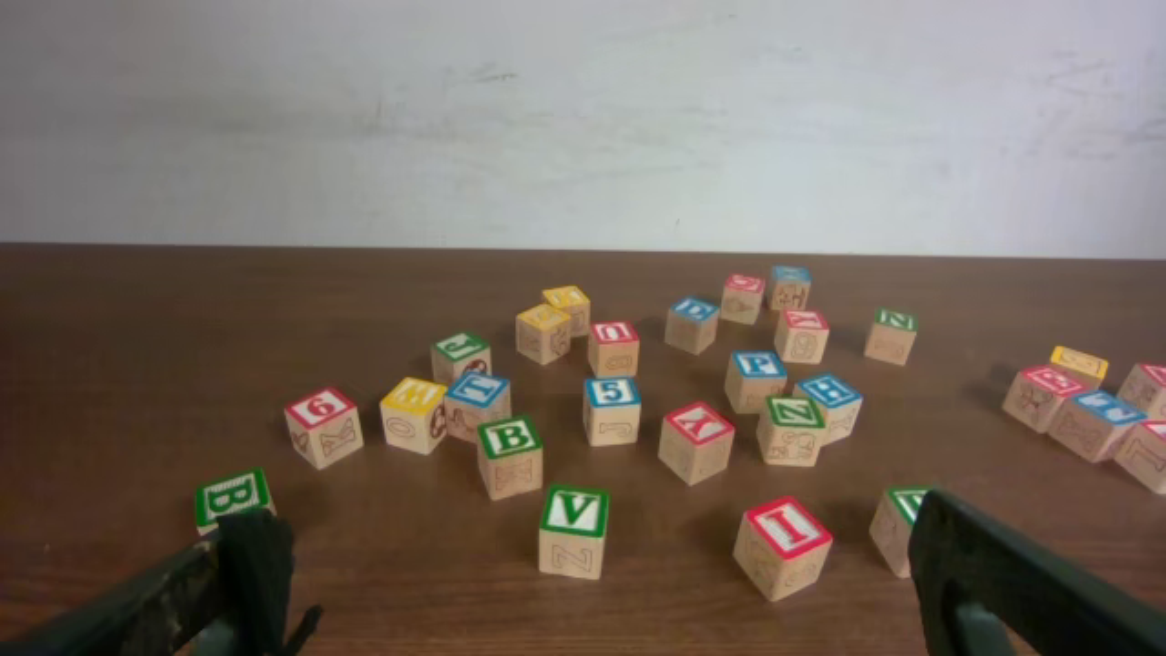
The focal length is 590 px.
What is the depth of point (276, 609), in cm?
8.4
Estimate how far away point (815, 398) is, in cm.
36.5
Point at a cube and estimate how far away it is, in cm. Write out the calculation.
Position in the image: (784, 538)
Opposite edges: (746, 512), (814, 581)
Size in pixels = √((814 - 746)² + (581 - 512)²) = 97 px
True size ≈ 4.5 cm
Depth = focal length · true size / size in pixels = 590 · 4.5 / 97 = 27.4 cm
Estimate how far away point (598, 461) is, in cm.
35.3
